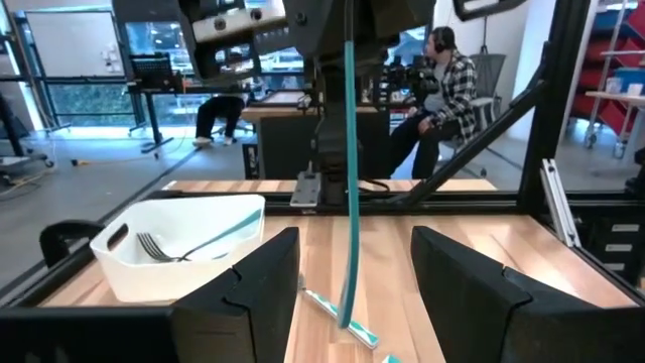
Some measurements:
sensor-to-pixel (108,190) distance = 2.8 meters
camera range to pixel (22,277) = 1.7 meters
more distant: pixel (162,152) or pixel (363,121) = pixel (162,152)
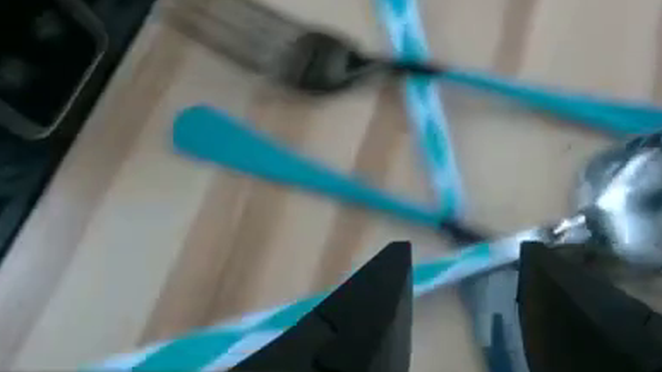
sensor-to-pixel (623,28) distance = 0.2 meters
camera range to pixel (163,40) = 0.2 meters
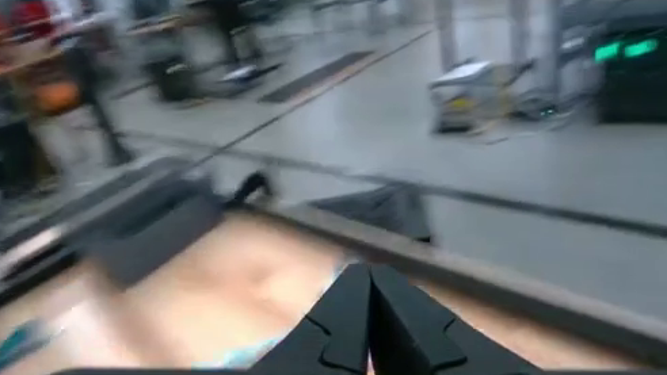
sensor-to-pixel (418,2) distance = 5.4 meters
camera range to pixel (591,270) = 1.5 meters
